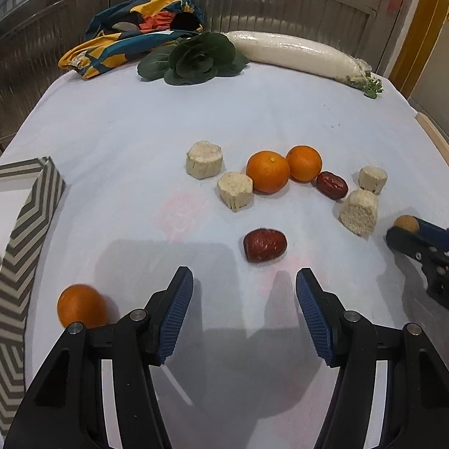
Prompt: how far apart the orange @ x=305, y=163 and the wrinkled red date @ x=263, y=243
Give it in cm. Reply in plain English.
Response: Between the orange @ x=305, y=163 and the wrinkled red date @ x=263, y=243, the distance is 8.1 cm.

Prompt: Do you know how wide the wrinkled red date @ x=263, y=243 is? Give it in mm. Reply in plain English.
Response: The real-world width of the wrinkled red date @ x=263, y=243 is close to 27 mm.

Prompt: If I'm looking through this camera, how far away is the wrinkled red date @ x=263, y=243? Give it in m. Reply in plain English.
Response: The wrinkled red date @ x=263, y=243 has a depth from the camera of 0.134 m.

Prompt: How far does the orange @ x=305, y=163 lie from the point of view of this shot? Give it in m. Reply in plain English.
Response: Measured from the camera, the orange @ x=305, y=163 is 0.173 m away.

